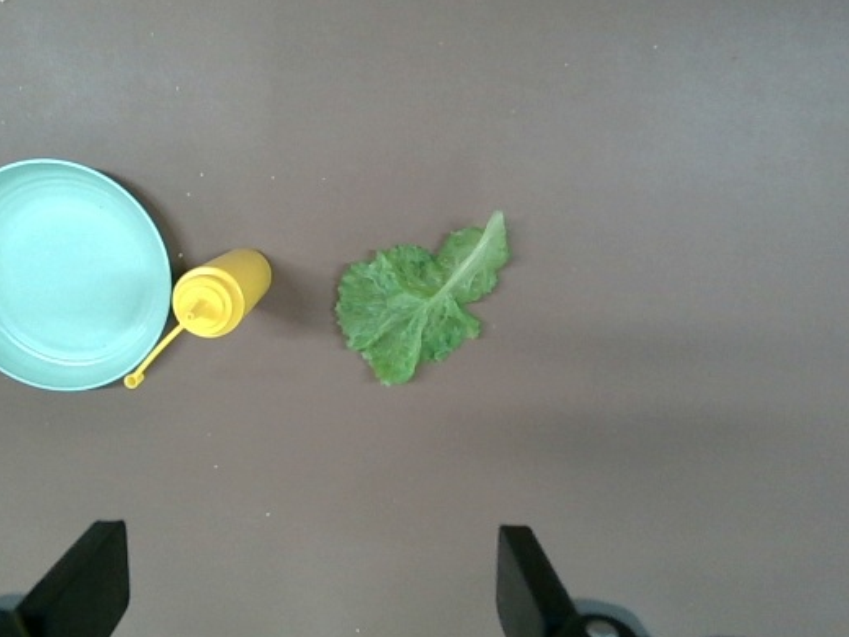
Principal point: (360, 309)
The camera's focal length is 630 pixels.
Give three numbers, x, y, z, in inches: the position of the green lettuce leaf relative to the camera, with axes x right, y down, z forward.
(1.4, 0.1, 21.3)
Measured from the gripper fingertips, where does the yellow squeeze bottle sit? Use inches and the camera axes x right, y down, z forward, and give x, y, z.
(-3.3, -2.7, 9.4)
